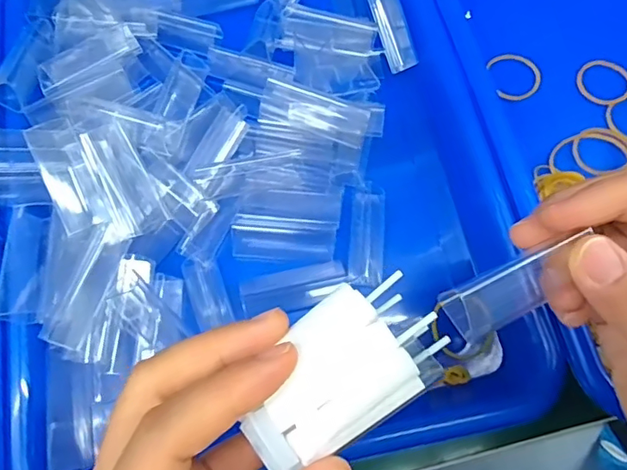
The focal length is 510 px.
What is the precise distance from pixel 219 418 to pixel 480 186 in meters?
0.184

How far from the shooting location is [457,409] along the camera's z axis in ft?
0.844

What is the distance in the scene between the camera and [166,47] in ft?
0.967

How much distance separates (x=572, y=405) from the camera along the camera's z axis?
242mm

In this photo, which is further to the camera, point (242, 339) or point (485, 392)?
point (485, 392)

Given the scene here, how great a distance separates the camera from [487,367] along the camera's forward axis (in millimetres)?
254

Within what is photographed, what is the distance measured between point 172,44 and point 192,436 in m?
0.235

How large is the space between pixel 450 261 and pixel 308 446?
5.68 inches

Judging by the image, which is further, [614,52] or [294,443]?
[614,52]

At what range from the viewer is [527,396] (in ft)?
0.815

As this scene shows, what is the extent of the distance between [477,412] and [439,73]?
0.183 m

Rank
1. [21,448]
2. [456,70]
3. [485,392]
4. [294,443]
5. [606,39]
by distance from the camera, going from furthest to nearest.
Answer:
1. [606,39]
2. [456,70]
3. [485,392]
4. [21,448]
5. [294,443]

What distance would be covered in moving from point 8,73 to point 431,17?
237mm

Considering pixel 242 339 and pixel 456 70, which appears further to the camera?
pixel 456 70

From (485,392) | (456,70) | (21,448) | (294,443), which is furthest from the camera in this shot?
(456,70)

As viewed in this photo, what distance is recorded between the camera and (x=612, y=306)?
164 mm

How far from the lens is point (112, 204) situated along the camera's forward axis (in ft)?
0.830

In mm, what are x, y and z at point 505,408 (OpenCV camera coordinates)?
(92, 83, 252)

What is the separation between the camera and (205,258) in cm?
26.0

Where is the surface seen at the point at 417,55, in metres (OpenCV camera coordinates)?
(0.062, -0.108, 0.300)

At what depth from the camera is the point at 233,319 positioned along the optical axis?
25.7 cm

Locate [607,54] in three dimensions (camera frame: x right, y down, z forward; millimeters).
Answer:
(224, -138, 387)

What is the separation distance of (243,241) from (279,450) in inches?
5.23
